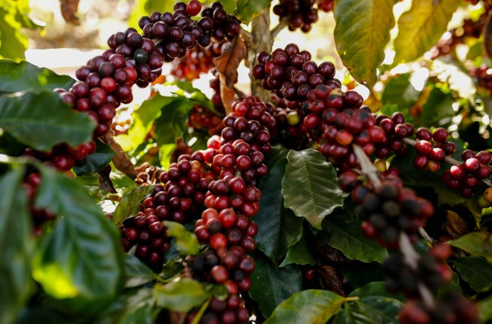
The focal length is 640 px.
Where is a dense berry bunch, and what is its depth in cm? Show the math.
Location: (293, 74)
Edges: (253, 67), (340, 83)
Span in the image = √((340 − 253)² + (83 − 67)²) = 88 px
Actual span ≈ 7.7 cm
Depth = focal length × actual span / span in the image = 640 × 7.7 / 88 = 56.0 cm
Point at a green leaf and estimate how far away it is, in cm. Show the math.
Location: (76, 246)
Edges: (57, 171), (92, 311)
Span in the image = √((92 − 57)² + (311 − 171)²) = 144 px
Actual span ≈ 9.0 cm
Depth = focal length × actual span / span in the image = 640 × 9.0 / 144 = 40.0 cm
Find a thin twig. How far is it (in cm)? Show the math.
Location: (413, 265)
Edges: (400, 232), (431, 308)
Span in the image = √((431 − 400)² + (308 − 232)²) = 82 px
Actual span ≈ 5.0 cm
Depth = focal length × actual span / span in the image = 640 × 5.0 / 82 = 39.0 cm
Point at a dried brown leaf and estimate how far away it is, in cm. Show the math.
Location: (231, 59)
Edges: (225, 83), (238, 35)
Span in the image = √((238 − 225)² + (83 − 35)²) = 50 px
Actual span ≈ 5.1 cm
Depth = focal length × actual span / span in the image = 640 × 5.1 / 50 = 65.3 cm
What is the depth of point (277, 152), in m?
0.627
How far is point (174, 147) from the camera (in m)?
0.729
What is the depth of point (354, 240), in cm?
54.9
